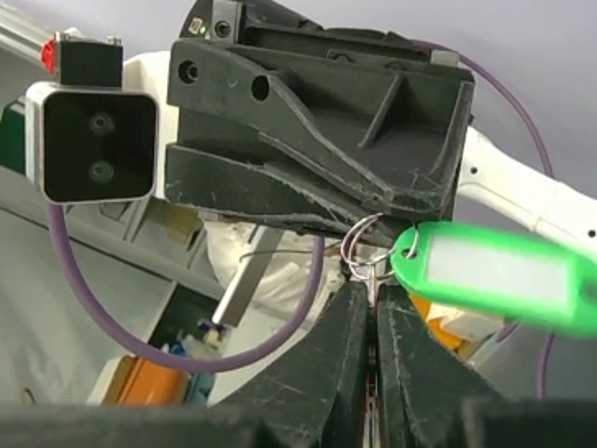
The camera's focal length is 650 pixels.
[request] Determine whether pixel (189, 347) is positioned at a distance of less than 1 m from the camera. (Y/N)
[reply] N.
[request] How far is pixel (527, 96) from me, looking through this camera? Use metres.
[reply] Somewhere near 0.727 m.
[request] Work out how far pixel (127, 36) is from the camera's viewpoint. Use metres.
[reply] Close to 0.773 m.
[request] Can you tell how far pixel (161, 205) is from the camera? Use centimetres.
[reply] Depth: 312.3 cm.
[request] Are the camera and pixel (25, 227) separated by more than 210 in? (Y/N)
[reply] N.
